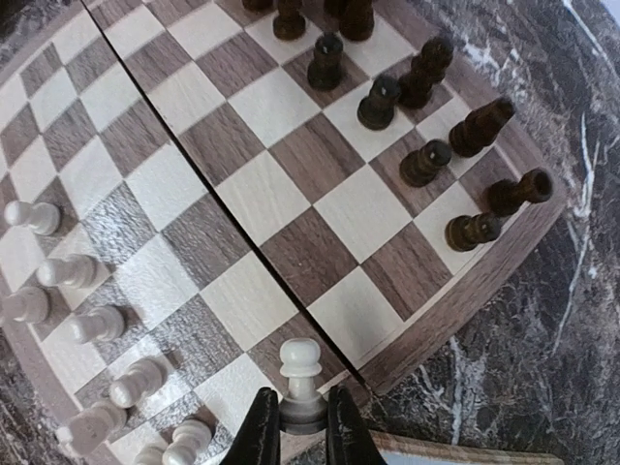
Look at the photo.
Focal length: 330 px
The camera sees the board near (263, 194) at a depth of 13.4 centimeters.
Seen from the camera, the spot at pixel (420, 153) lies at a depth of 11.6 centimeters.
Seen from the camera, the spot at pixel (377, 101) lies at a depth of 11.8 centimeters.
